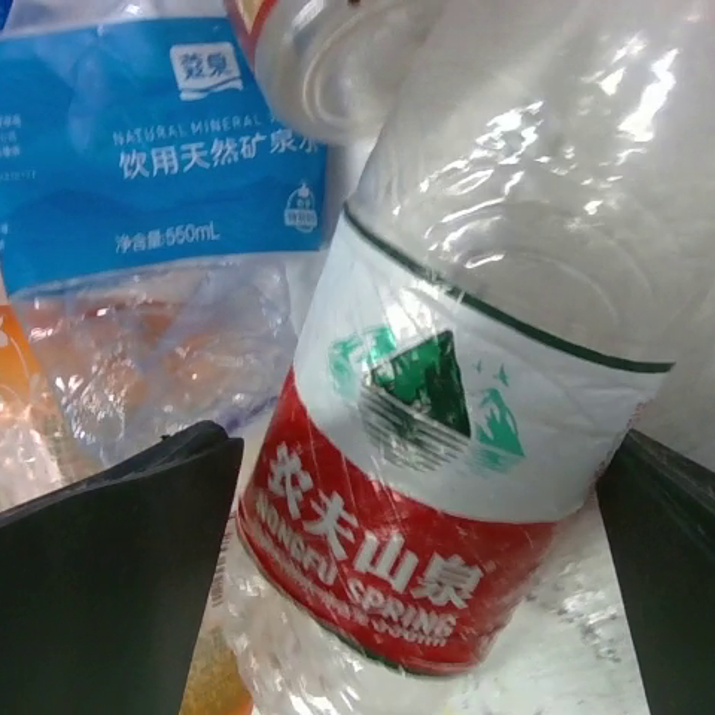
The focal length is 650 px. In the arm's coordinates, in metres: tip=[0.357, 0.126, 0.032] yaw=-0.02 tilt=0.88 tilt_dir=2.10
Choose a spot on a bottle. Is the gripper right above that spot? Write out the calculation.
Bottle: at (465, 440)
Where the gripper would land: (414, 435)
Gap right in the picture ≈ 0.030 m
Gap up in the picture ≈ 0.011 m
Picture right, in the arm's axes = (cos(yaw), sin(yaw)) = (cos(-0.02), sin(-0.02)) = (1.000, -0.020)
Picture up, in the arm's axes = (-sin(yaw), cos(yaw)) = (0.020, 1.000)
Move = gap right × picture right + gap up × picture up = 0.030 × (1.000, -0.020) + 0.011 × (0.020, 1.000) = (0.030, 0.010) m
Target = tip + move = (0.357, 0.126) + (0.030, 0.010) = (0.387, 0.136) m
Length of the move = √(0.030² + 0.010²) = 0.032 m
Lined up (within 0.02 m)? 0.032 ≥ 0.02, so no
